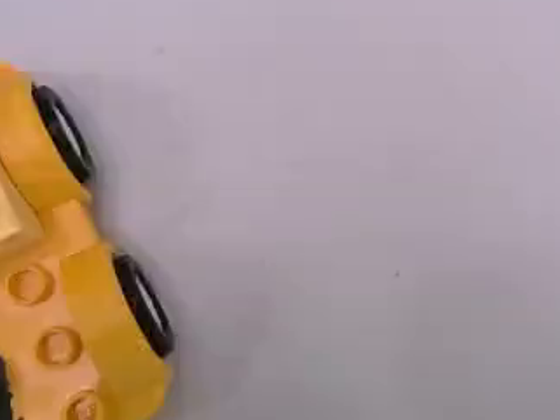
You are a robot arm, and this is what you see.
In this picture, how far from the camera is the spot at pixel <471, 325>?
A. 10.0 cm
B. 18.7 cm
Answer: B
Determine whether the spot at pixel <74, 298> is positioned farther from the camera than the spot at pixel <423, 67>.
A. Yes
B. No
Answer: B
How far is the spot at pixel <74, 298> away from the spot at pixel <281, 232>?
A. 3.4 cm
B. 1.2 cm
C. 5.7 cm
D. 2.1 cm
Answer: C
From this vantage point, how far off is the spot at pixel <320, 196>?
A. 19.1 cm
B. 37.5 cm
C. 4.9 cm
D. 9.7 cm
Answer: A
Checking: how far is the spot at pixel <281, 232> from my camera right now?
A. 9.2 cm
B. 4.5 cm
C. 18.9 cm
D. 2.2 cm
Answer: C
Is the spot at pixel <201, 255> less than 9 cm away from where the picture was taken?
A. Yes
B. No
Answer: B
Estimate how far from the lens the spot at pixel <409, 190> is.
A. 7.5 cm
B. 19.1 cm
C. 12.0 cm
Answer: B
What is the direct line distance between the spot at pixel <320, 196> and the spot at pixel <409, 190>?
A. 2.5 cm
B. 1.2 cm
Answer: A
